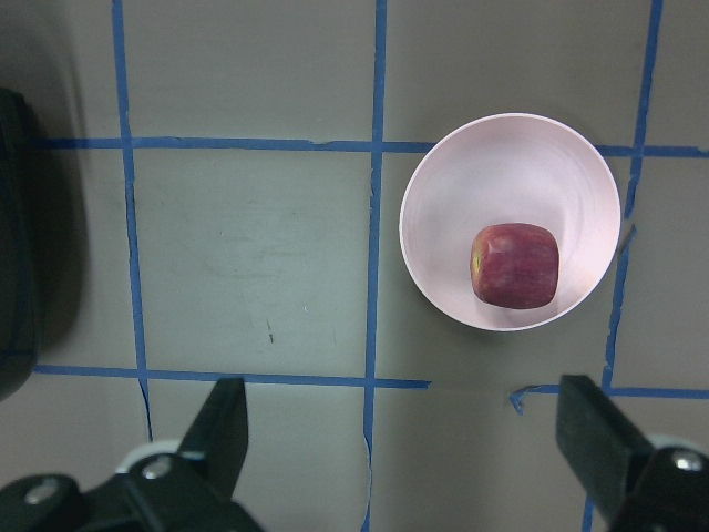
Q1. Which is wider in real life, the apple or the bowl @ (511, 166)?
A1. the bowl

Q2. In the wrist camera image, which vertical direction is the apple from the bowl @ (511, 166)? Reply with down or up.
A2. down

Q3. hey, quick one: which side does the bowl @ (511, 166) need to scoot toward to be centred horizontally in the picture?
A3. left

